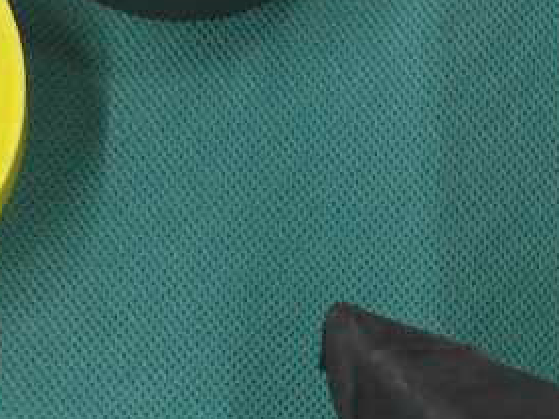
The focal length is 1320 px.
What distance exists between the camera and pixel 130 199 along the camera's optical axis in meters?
0.235

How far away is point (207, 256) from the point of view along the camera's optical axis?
0.235 metres

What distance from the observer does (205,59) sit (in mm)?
240

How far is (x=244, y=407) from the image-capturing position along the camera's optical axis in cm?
23.3

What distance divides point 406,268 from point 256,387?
1.38 inches

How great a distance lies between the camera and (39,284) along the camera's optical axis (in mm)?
230

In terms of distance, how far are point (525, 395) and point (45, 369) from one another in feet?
0.426

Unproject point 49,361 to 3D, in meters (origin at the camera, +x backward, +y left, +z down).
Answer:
(-0.228, 0.040, 0.027)

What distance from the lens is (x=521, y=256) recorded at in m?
0.244

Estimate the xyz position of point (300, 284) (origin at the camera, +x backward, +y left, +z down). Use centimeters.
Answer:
(-23.7, -0.4, 1.3)

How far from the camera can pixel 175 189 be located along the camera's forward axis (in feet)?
0.775

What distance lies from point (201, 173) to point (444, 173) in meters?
0.045

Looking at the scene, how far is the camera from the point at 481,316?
0.791 feet

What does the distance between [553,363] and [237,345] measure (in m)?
0.058

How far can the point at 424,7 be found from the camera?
24.8cm

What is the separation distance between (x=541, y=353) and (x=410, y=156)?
0.043 m

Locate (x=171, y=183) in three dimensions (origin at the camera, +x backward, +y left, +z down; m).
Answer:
(-0.236, 0.019, -0.005)

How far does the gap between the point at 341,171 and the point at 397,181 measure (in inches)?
0.42
